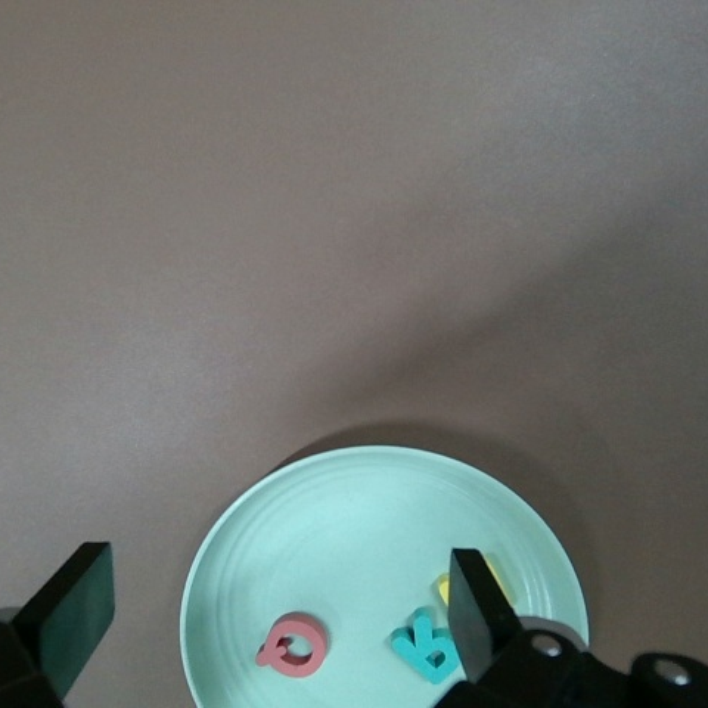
Question: To push the pink letter seen at x=292, y=646 toward the teal letter seen at x=425, y=646, which side of the pink letter seen at x=292, y=646 does my hand go on, right or left, from the camera's view?
Answer: left

Question: Suppose each object is pasted where the other one was. Is the pink letter seen at x=292, y=646 now to the right or left of the teal letter seen at x=425, y=646?
Answer: right

